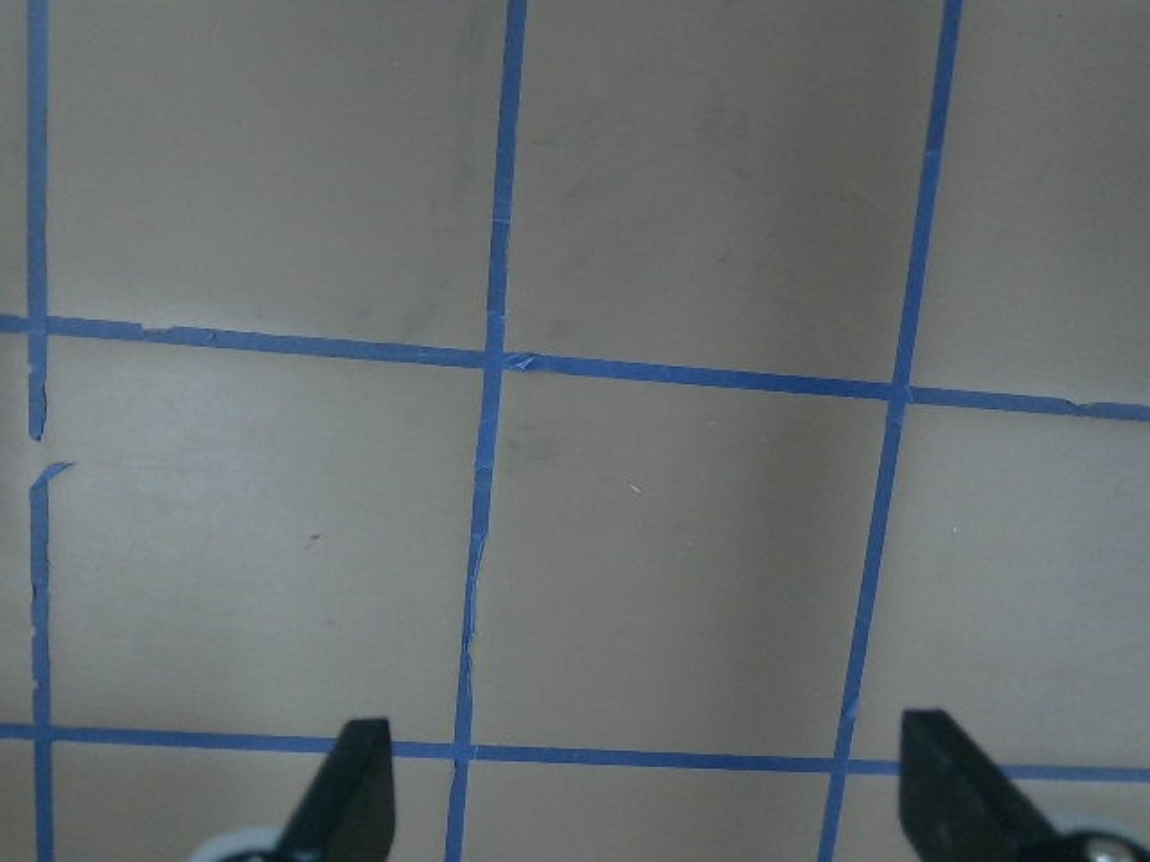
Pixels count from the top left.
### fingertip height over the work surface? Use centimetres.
32.0 cm

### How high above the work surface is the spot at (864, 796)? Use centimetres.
0.0 cm

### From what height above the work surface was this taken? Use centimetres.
46.7 cm

